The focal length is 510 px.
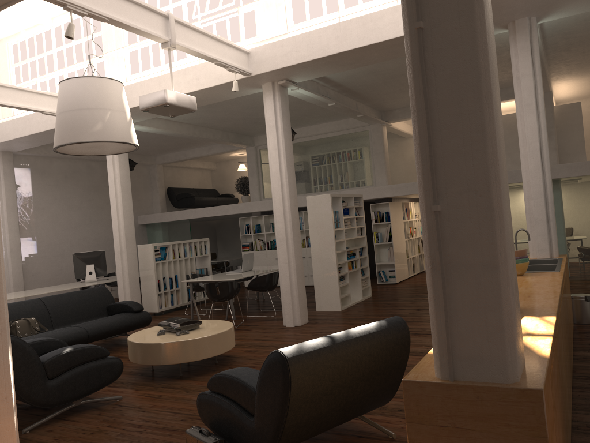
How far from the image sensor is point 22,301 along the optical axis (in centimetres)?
933

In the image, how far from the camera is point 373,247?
58.8 feet

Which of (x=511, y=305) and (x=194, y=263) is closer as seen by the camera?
(x=511, y=305)

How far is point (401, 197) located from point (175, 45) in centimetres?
1005

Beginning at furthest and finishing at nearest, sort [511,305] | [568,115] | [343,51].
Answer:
[568,115] > [343,51] > [511,305]

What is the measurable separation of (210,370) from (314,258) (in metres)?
4.89

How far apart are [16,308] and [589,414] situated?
885 centimetres

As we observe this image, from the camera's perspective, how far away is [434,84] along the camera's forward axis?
2638 mm

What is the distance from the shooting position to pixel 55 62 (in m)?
14.3

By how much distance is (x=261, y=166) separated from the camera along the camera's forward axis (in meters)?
18.4

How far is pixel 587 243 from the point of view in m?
13.0

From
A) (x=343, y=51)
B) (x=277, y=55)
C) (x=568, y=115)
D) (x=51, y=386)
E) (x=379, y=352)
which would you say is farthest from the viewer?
(x=568, y=115)

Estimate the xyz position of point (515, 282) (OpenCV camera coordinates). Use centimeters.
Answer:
(118, 33, 273)

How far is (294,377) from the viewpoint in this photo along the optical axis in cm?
372

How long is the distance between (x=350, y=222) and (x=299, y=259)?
8.22ft

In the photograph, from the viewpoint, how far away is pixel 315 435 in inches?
167

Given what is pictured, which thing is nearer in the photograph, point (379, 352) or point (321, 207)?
point (379, 352)

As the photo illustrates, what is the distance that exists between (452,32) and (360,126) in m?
14.0

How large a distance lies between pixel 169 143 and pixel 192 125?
312 centimetres

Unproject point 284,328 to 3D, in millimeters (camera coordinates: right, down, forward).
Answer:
(-203, 2153, 10291)

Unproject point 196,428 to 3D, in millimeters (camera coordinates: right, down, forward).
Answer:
(-866, 1826, 4505)

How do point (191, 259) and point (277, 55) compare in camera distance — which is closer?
point (277, 55)

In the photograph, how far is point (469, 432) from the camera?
257cm
